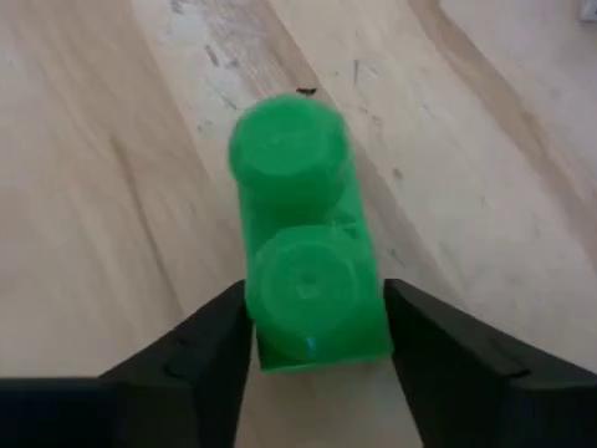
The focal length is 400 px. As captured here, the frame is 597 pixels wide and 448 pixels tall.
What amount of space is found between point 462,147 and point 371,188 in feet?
0.09

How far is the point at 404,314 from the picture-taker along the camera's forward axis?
0.09m

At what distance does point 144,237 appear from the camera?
120 mm

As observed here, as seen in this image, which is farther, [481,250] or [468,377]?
[481,250]

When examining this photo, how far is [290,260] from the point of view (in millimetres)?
82

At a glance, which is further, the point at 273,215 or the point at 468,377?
the point at 273,215

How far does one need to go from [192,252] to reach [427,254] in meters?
0.07

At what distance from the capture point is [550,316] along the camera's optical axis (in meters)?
0.10

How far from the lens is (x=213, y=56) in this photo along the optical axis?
13.6 cm

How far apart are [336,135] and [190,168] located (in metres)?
0.06

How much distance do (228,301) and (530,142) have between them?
9.5cm

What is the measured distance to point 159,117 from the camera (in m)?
0.13

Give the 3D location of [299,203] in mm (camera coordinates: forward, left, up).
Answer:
(88, 0, 4)

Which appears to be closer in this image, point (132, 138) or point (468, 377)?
point (468, 377)

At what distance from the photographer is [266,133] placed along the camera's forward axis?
0.284 ft

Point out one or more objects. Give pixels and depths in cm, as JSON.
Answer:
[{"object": "green two-stud brick", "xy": [305, 269], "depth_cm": 8.1}]

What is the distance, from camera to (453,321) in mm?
79

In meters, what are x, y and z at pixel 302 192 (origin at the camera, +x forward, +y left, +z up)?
(0.086, -0.001, 0.007)
